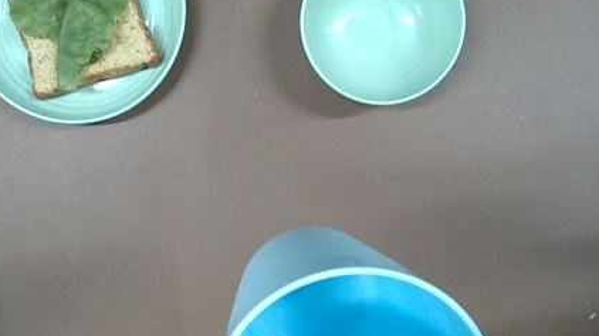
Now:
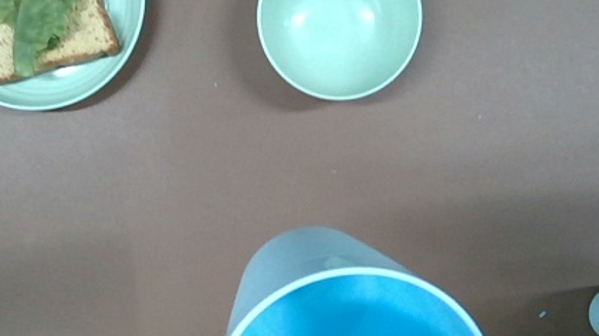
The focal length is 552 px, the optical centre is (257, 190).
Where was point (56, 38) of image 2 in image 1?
[98, 52]
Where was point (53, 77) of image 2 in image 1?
[95, 90]
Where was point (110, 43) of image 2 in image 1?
[151, 54]
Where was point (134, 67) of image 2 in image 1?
[175, 78]
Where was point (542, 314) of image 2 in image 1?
[593, 316]
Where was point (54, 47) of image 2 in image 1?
[96, 60]
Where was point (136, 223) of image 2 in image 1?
[180, 234]
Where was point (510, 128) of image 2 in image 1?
[554, 129]
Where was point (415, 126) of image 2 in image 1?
[458, 130]
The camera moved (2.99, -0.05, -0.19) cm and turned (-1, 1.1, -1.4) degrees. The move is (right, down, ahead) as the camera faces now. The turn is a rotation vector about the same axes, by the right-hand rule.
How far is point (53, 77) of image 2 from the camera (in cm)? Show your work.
Match in image 1: (95, 90)
Lens distortion: small
Without the rotation = (95, 90) rotated by (1, -1.1, 1.4) degrees = (85, 75)
Disparity in x = 85 - 53 = 32 px
Pixels from centre = 85 - 257 = -172 px
Depth = (focal length * move right - pixels from centre * move ahead) / disparity = (552 * 2.99 - (-172) * (-0.19)) / 32 = (1650.48 - 32.68) / 32 = 1617.8 / 32 = 50.6 cm
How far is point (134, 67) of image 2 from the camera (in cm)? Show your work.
Match in image 1: (175, 78)
Lens distortion: small
Without the rotation = (175, 78) rotated by (1, -1.1, 1.4) degrees = (167, 65)
Disparity in x = 167 - 134 = 33 px
Pixels from centre = 167 - 257 = -90 px
Depth = (focal length * move right - pixels from centre * move ahead) / disparity = (552 * 2.99 - (-90) * (-0.19)) / 33 = (1650.48 - 17.1) / 33 = 1633.38 / 33 = 49.5 cm
